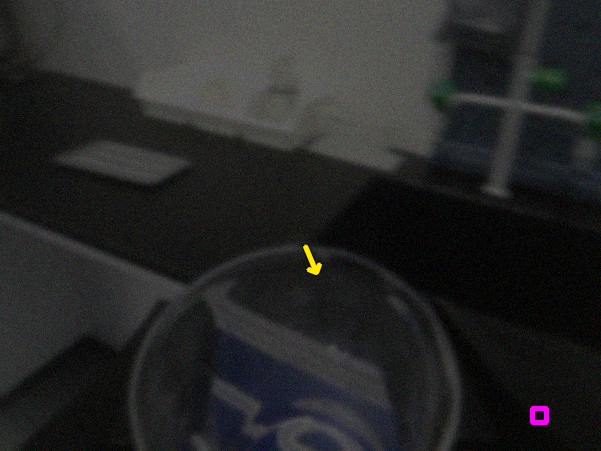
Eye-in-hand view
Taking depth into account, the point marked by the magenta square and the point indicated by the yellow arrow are 6.0 cm apart.
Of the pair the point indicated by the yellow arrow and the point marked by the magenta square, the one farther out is the point indicated by the yellow arrow.
